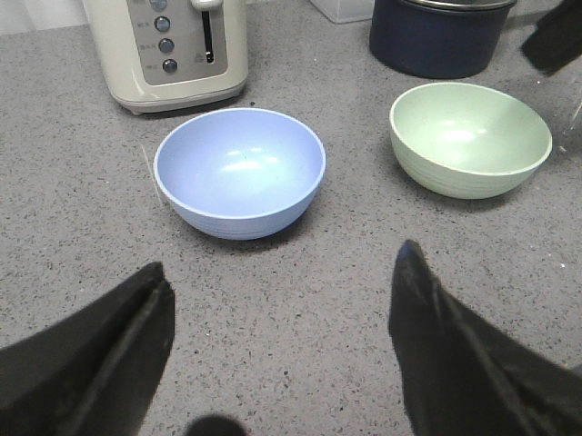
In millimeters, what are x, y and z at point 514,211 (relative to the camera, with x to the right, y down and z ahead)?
(194, 10, 393)

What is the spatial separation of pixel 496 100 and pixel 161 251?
33.3 centimetres

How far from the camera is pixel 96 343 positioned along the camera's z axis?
7.3 centimetres

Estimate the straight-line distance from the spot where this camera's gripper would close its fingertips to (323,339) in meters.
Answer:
0.200

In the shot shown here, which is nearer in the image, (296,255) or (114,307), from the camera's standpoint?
(114,307)

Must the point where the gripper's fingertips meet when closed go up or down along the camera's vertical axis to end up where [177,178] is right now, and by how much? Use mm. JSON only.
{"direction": "up", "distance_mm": 50}

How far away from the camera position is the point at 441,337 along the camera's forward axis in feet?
0.295

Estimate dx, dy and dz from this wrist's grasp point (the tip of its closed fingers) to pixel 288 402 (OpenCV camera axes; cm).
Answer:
(-0.1, 9.1, 16.0)

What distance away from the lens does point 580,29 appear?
1.001 feet

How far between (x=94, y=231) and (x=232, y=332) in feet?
0.494

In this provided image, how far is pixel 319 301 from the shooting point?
12.85 inches

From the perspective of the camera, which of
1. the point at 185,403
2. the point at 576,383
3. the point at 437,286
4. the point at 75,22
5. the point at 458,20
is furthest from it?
the point at 75,22

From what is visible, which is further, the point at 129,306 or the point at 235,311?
the point at 235,311

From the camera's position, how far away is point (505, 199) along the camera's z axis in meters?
0.404

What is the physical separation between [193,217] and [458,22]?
0.362 metres

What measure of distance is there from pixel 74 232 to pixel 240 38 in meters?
0.243

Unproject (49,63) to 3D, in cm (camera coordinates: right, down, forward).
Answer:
(-29.7, -16.8, 55.7)

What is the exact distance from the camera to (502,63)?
1.891 feet

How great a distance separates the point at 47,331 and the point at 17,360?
0.011 meters

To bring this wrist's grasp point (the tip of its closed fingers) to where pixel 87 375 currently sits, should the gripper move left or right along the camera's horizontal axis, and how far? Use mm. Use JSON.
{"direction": "left", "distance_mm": 31}

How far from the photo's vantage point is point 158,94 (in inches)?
17.75

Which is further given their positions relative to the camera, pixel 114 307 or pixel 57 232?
pixel 57 232

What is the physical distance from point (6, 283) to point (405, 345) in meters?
0.325

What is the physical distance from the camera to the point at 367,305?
324mm

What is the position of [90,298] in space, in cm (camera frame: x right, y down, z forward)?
(-14.4, 7.1, 32.5)

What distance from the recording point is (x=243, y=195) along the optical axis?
1.285 feet

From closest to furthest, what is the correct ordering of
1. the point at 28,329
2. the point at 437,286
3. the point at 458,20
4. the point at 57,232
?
the point at 437,286
the point at 28,329
the point at 57,232
the point at 458,20
